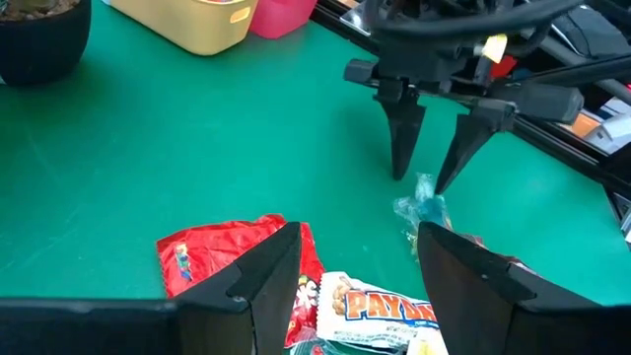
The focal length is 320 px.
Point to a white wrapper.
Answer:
(380, 308)

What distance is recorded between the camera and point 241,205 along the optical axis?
0.733 feet

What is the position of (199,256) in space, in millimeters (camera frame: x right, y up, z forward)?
(-65, -42, 175)

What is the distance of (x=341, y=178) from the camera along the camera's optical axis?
27.5cm

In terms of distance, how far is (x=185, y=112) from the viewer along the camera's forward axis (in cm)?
26.2

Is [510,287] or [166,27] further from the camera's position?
[166,27]

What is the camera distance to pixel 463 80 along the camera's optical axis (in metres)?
0.238

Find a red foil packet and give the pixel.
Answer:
(232, 258)

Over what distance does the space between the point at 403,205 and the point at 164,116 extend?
21.2cm

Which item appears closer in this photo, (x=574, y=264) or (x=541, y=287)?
(x=541, y=287)

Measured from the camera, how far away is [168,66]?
29.0cm

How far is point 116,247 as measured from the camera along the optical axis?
178 millimetres

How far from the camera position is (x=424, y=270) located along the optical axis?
0.095 metres

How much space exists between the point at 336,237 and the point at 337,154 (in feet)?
0.289

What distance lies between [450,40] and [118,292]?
9.02 inches

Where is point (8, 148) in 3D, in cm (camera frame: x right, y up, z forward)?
(-18.8, 2.0, 19.2)

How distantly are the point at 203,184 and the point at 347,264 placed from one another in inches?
4.54

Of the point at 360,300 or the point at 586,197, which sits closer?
the point at 360,300

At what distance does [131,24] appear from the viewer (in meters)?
0.311
